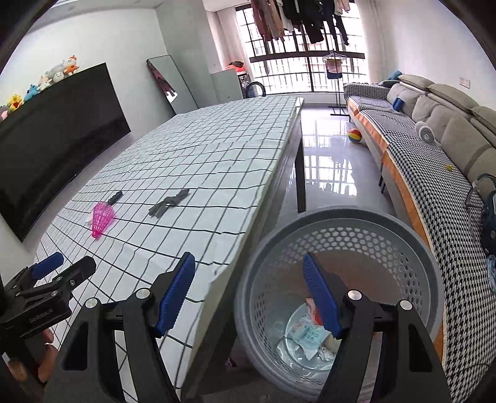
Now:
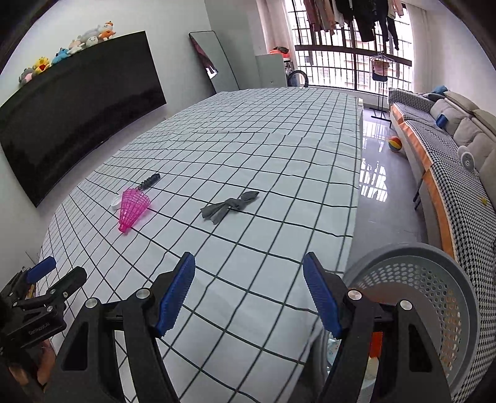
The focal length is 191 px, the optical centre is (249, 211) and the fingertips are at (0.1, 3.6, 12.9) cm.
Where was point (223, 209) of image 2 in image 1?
[163, 206]
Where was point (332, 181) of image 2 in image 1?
[250, 170]
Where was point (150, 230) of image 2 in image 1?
[114, 232]
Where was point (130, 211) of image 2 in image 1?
[100, 222]
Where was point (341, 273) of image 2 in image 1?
[243, 233]
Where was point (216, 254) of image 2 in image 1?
[157, 237]
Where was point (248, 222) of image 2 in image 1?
[180, 212]
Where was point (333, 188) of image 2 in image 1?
[249, 175]
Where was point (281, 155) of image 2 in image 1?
[213, 159]
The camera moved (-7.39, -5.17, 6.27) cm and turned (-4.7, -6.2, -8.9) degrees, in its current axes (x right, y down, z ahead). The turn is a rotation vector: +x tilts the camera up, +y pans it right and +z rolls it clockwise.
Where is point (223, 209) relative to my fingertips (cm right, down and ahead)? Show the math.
In image 1: (163, 206)
Lens distortion: too large to triangulate
Estimated depth ≈ 25.3 cm
Right of the camera = (x - centre x) * depth / focal length = (223 - 249) * 25.3 / 191 = -3.4 cm
Down from the camera = (y - centre y) * depth / focal length = (209 - 211) * 25.3 / 191 = -0.3 cm
From the fingertips = (right, down, depth) - fingertips = (-3.4, -0.3, 25.3) - (0.1, 3.6, 12.9) = (-3.5, -3.9, 12.4) cm
Between the fingers? no
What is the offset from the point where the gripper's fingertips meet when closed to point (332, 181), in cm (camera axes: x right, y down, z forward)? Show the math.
In image 1: (250, 170)
Lens distortion: too large to triangulate
Estimated depth ≈ 26.6 cm
Right of the camera ≈ 12.5 cm
Down from the camera ≈ -4.6 cm
From the fingertips = (right, down, depth) - fingertips = (12.5, -4.6, 26.6) - (0.1, 3.6, 12.9) = (12.4, -8.2, 13.7) cm
Between the fingers? no
